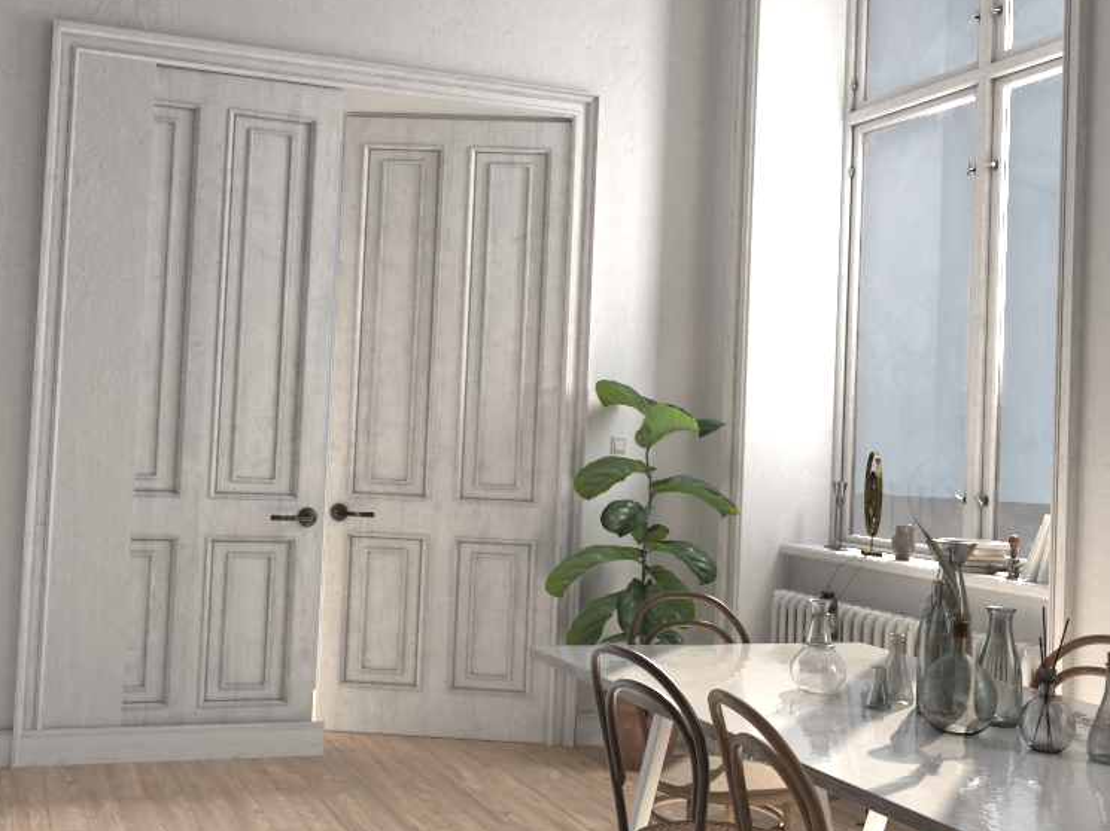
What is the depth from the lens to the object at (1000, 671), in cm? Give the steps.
Opposite edges: (993, 605), (1005, 726)
Actual size across the line of sight ≈ 26.9 cm
Size in pixels = √((1005 - 993)² + (726 - 605)²) = 122 px
Focal length ≈ 1320 px
Distance from the camera = focal length × actual size / size in pixels = 1320 × 26.9 / 122 = 291.0 cm
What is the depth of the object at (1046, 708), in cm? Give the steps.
Opposite edges: (1047, 621), (1022, 737)
Actual size across the line of sight ≈ 24.0 cm
Size in pixels = √((1047 - 1022)² + (737 - 621)²) = 119 px
Distance from the camera = focal length × actual size / size in pixels = 1320 × 24.0 / 119 = 266.2 cm
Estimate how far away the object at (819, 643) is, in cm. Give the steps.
Opposite edges: (811, 599), (827, 694)
Actual size across the line of sight ≈ 23.3 cm
Size in pixels = √((827 - 811)² + (694 - 599)²) = 96 px
Distance from the camera = focal length × actual size / size in pixels = 1320 × 23.3 / 96 = 320.4 cm
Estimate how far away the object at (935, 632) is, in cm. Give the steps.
Opposite edges: (940, 570), (917, 680)
Actual size across the line of sight ≈ 25.5 cm
Size in pixels = √((940 - 917)² + (680 - 570)²) = 112 px
Distance from the camera = focal length × actual size / size in pixels = 1320 × 25.5 / 112 = 300.5 cm
